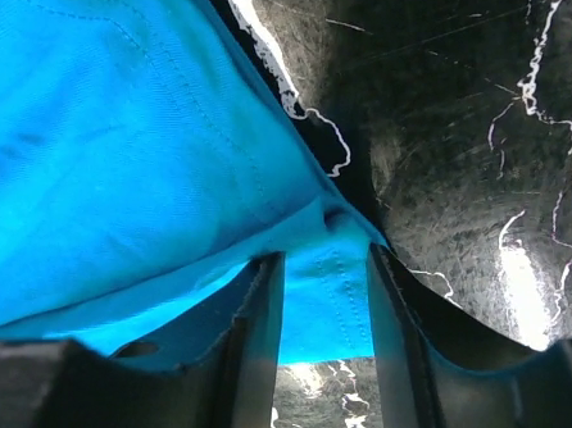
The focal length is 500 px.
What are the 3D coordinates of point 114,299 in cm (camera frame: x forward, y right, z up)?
(17.9, -5.8, -2.9)

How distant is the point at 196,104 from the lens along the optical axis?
5.10 inches

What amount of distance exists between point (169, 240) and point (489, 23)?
0.110 metres

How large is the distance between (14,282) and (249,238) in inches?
3.70

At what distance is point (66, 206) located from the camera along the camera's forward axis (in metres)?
0.161

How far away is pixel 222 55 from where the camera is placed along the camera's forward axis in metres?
0.118

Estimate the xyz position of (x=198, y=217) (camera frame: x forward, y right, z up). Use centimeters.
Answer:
(15.4, -2.6, -0.1)

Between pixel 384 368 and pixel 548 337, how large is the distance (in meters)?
0.079

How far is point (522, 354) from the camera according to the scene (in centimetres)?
6.9

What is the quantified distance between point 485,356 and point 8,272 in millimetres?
171

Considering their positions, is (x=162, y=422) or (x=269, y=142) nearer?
(x=162, y=422)

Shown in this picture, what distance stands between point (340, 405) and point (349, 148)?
130 millimetres

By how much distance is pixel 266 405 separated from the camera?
115mm

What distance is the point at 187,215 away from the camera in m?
0.154

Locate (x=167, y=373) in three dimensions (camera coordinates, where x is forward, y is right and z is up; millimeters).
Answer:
(49, -11, -15)

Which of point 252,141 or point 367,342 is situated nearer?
point 252,141

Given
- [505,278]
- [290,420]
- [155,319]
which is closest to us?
[505,278]

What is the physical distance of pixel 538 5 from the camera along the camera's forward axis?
10.1 cm

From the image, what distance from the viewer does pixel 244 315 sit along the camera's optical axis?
94mm

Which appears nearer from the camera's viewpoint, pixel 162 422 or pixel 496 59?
pixel 162 422

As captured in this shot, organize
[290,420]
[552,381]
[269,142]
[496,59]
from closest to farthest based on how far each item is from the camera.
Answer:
[552,381]
[496,59]
[269,142]
[290,420]

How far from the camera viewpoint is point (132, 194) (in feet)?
0.503

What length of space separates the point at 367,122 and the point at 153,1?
0.058 metres
